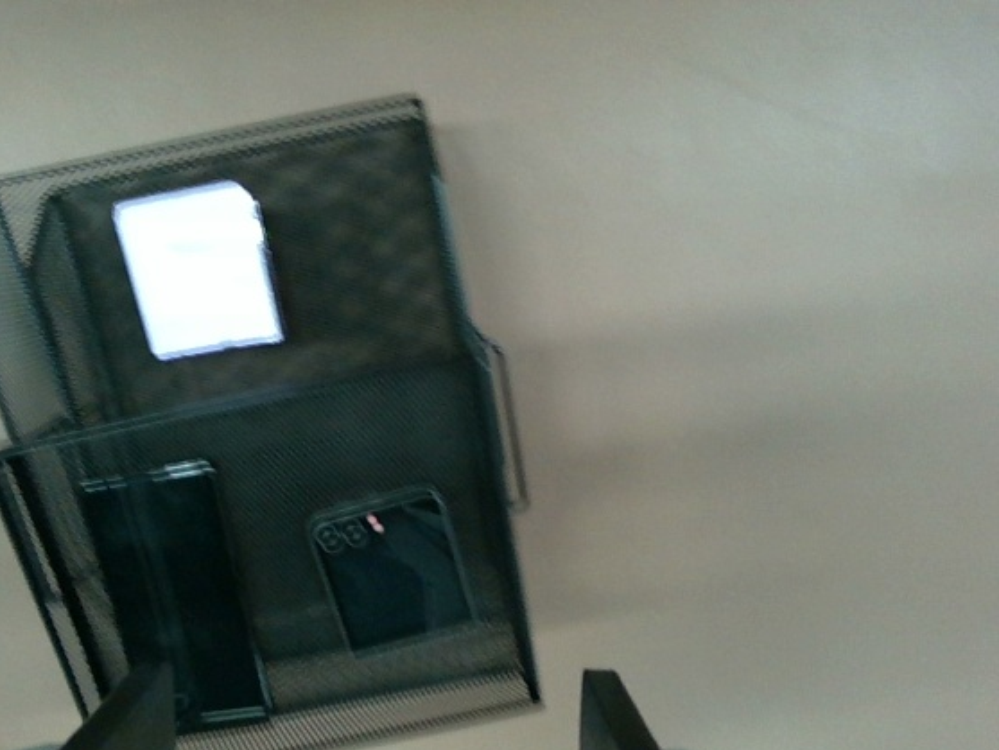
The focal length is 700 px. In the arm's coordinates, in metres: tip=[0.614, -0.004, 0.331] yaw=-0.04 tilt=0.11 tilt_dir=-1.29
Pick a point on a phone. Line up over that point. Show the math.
Phone: at (156, 521)
Going straight down, the gripper lands at: (392, 416)
Offset right in the image ≈ -0.124 m
Offset up in the image ≈ -0.029 m
Image right, in the arm's axes = (cos(yaw), sin(yaw)) = (cos(-0.04), sin(-0.04)) = (0.999, -0.040)
Image up, in the arm's axes = (-sin(yaw), cos(yaw)) = (0.040, 0.999)
Move = offset right × image right + offset up × image up = -0.124 × (0.999, -0.040) + (-0.029) × (0.040, 0.999) = (-0.125, -0.024) m
Target = tip + move = (0.614, -0.004) + (-0.125, -0.024) = (0.489, -0.028) m
Length of the move = √((-0.125)² + (-0.024)²) = 0.127 m
Lined up before the move (within 0.02 m)? 0.127 ≥ 0.02, so no
